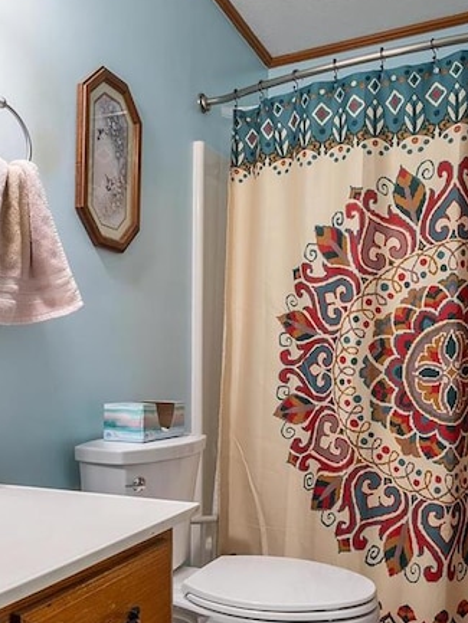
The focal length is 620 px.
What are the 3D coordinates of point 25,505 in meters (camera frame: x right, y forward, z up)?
(-0.34, 0.97, -0.32)

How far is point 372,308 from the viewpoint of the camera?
198 cm

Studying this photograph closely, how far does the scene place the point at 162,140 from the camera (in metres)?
2.01

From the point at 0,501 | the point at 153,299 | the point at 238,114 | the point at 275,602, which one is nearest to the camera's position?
the point at 0,501

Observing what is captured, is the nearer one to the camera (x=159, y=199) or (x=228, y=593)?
(x=228, y=593)

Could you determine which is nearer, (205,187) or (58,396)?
(58,396)

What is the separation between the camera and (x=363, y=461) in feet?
6.29

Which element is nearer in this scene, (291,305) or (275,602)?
(275,602)

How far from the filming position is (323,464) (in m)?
1.97

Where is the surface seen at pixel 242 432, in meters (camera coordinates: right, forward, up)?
(0.03, 2.12, -0.43)

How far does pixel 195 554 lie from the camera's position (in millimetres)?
1881

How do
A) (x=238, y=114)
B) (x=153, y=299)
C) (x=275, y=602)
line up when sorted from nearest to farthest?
(x=275, y=602)
(x=153, y=299)
(x=238, y=114)

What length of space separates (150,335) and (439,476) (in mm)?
971

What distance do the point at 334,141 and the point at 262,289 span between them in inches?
20.8

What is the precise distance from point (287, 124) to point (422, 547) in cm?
144

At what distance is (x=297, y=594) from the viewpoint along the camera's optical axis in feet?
4.61

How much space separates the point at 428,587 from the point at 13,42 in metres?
1.81

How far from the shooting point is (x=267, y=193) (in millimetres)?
2194

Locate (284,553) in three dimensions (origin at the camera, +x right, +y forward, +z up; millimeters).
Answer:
(169, 1992, -816)

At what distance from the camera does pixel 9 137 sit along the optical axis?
1.40 metres

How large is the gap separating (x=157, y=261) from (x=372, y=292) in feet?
2.24

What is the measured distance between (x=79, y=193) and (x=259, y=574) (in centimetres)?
108

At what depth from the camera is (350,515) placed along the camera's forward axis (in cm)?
191
